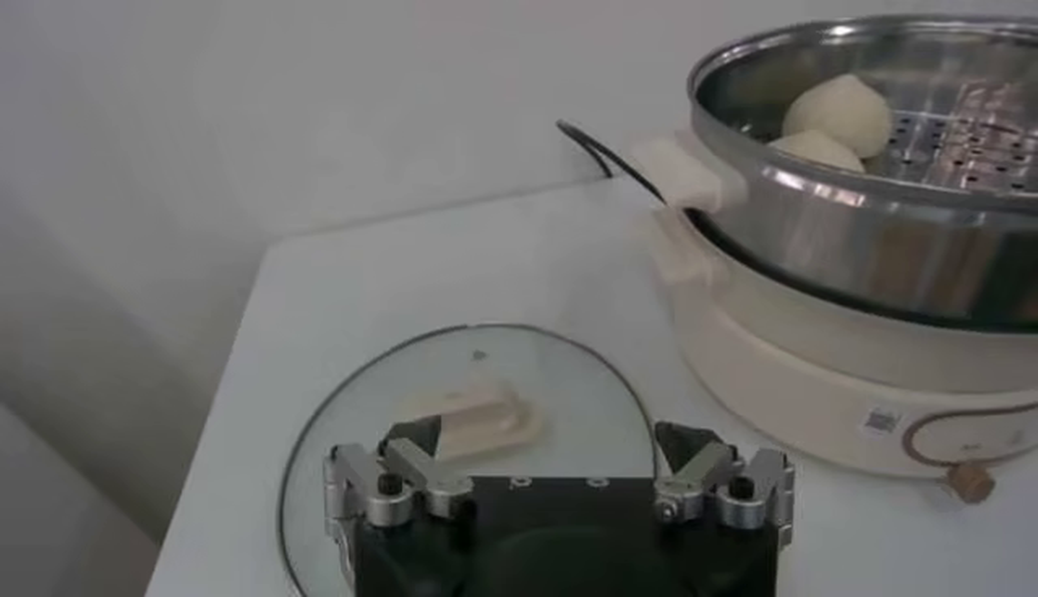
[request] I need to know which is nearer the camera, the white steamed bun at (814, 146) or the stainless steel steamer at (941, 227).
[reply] the stainless steel steamer
